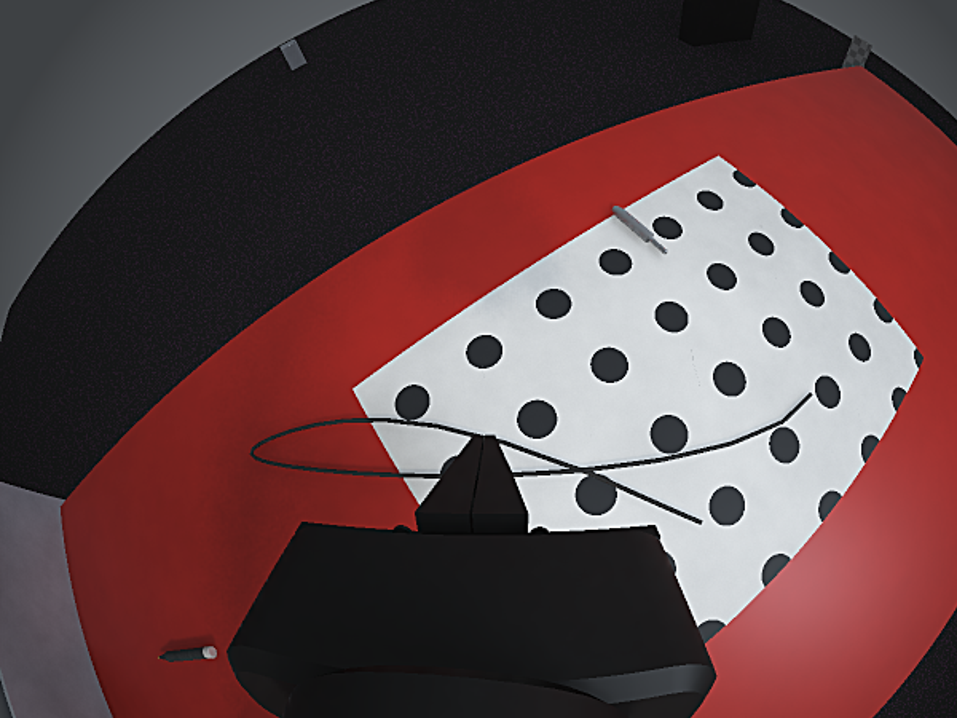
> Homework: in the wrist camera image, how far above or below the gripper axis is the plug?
9.2 centimetres up
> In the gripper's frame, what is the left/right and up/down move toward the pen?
24.7 centimetres left; 19.7 centimetres down
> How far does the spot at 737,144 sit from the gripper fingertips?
roughly 40.4 centimetres
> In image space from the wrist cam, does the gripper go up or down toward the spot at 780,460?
down
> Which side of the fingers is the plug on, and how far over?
10.9 centimetres right
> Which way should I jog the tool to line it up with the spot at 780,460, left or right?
right
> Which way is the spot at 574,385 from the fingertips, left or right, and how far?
5.2 centimetres right
